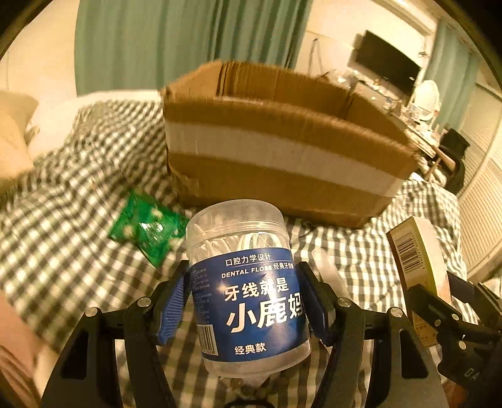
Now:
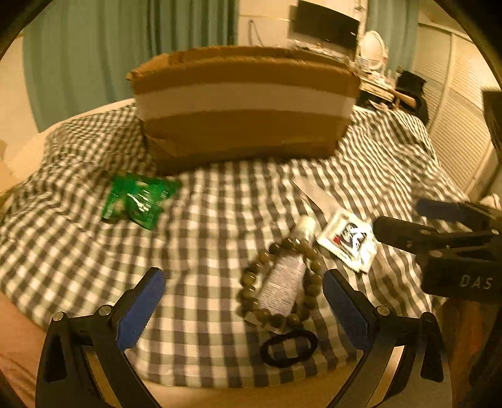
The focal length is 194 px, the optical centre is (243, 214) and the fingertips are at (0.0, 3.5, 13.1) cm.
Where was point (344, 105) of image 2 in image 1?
[391, 186]
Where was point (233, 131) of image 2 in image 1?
[266, 189]
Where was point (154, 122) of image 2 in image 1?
[180, 156]
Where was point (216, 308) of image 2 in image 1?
[197, 363]
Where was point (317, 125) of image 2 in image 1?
[356, 201]
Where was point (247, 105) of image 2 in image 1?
[290, 168]
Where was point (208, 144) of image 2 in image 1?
[236, 194]
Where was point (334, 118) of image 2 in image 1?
[377, 196]
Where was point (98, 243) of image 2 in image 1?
[100, 262]
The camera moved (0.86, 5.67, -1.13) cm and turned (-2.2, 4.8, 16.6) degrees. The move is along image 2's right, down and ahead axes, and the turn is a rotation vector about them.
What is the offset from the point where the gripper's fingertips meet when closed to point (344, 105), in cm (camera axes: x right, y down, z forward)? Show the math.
Match in image 1: (391, 186)
Lens distortion: too large to triangulate
Depth by eye ≈ 19.7 cm
Right of the camera ≈ 13.2 cm
Down from the camera ≈ -14.2 cm
Offset = (right, down, depth) - fingertips = (13.2, -14.2, 19.7) - (0.0, 3.5, 13.1) = (13.2, -17.7, 6.6) cm
Would the fingertips close on that exact spot? no
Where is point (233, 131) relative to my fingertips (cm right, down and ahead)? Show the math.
Match in image 1: (266, 189)
Lens distortion: too large to triangulate
Depth by eye ≈ 20.0 cm
Right of the camera ≈ -1.1 cm
Down from the camera ≈ -9.2 cm
Offset = (right, down, depth) - fingertips = (-1.1, -9.2, 20.0) - (0.0, 3.5, 13.1) = (-1.1, -12.7, 6.9) cm
Would the fingertips close on that exact spot? no
